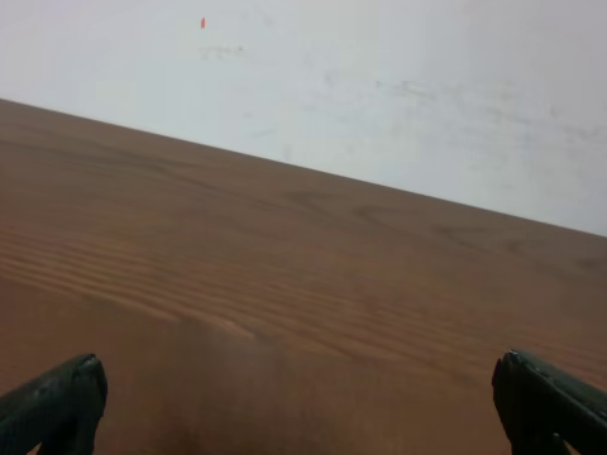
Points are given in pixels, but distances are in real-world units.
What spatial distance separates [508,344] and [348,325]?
151 mm

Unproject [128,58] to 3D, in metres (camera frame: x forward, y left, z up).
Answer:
(0.538, 0.231, 0.223)

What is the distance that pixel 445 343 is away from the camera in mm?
356

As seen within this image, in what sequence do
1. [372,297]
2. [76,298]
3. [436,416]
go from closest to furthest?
[436,416] → [76,298] → [372,297]

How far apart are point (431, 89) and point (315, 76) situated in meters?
0.15

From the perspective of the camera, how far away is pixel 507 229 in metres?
0.58

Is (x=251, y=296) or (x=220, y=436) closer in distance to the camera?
(x=220, y=436)

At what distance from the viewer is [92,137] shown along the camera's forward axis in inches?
21.79

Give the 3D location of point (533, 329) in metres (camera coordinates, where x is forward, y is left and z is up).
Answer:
(0.397, -0.223, -0.099)

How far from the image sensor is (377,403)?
0.954ft

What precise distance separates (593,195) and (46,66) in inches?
30.97

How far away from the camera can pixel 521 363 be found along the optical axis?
0.282ft

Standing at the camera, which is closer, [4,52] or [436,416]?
[436,416]

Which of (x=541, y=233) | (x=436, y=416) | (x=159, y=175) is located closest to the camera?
(x=436, y=416)

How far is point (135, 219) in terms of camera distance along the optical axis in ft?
1.37

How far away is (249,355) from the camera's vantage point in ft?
0.99

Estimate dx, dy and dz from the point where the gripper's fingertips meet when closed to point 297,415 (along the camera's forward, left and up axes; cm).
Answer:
(17.5, 0.2, -9.0)

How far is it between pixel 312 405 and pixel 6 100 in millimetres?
616

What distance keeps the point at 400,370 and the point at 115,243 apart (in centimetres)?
27.6

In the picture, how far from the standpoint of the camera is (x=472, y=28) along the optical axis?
1.616 ft

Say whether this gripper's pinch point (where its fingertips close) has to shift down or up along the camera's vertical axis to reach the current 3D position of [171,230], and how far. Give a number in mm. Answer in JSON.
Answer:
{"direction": "up", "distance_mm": 31}

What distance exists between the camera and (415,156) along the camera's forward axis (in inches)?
22.76

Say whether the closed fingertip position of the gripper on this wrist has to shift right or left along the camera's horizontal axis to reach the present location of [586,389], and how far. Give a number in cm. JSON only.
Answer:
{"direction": "right", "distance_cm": 5.1}

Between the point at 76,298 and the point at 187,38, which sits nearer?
the point at 76,298

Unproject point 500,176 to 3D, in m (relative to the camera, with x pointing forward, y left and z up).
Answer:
(0.583, -0.280, 0.073)

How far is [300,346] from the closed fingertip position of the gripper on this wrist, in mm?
233

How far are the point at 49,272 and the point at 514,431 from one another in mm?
353
